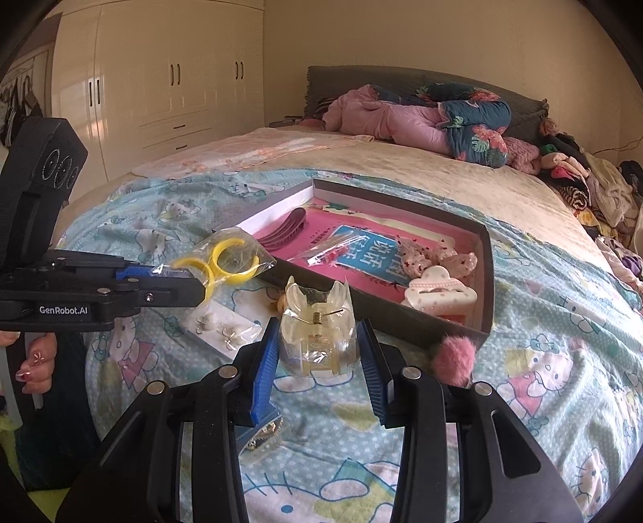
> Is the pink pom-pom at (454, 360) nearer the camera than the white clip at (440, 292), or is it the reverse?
the pink pom-pom
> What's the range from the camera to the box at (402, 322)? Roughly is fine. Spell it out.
seven inches
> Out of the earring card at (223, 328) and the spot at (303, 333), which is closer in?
the spot at (303, 333)
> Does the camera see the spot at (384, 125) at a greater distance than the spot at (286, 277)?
yes
